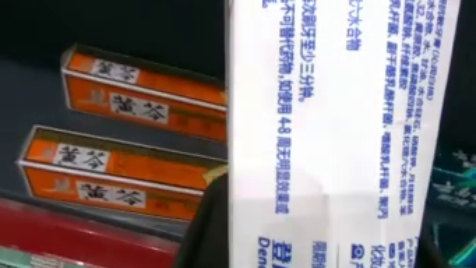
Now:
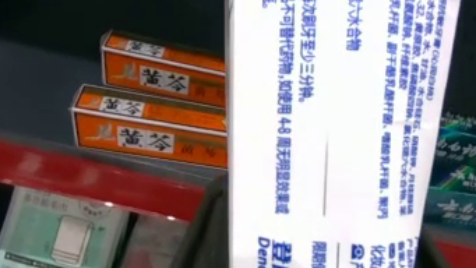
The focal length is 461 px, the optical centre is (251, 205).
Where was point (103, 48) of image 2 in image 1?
[64, 71]
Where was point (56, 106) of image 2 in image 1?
[9, 141]
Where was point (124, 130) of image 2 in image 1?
[85, 185]
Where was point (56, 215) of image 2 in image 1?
hidden
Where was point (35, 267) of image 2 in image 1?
out of view
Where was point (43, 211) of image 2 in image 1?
hidden
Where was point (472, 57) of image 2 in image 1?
out of view
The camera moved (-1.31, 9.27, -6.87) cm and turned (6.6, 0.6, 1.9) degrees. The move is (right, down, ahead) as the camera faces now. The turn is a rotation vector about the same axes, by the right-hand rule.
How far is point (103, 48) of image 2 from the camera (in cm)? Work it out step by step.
Match in image 1: (64, 71)
Lens distortion: small
Corrected for the turn = (64, 71) rotated by (-6.6, -0.6, -1.9) degrees = (60, 133)
Disparity in y = 133 - 48 = 85 px
Pixels from centre = 133 - 205 = -72 px
Depth = (focal length × move down - pixels from centre × move ahead) / disparity = (461 × 9.27 - (-72) × (-6.87)) / 85 = (4273.47 - 494.64) / 85 = 3778.83 / 85 = 44.5 cm
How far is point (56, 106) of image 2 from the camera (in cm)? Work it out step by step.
Match in image 1: (9, 141)
Lens distortion: small
Corrected for the turn = (9, 141) rotated by (-6.6, -0.6, -1.9) degrees = (4, 202)
Disparity in y = 202 - 106 = 96 px
Pixels from centre = 202 - 205 = -3 px
Depth = (focal length × move down - pixels from centre × move ahead) / disparity = (461 × 9.27 - (-3) × (-6.87)) / 96 = (4273.47 - 20.61) / 96 = 4252.86 / 96 = 44.3 cm
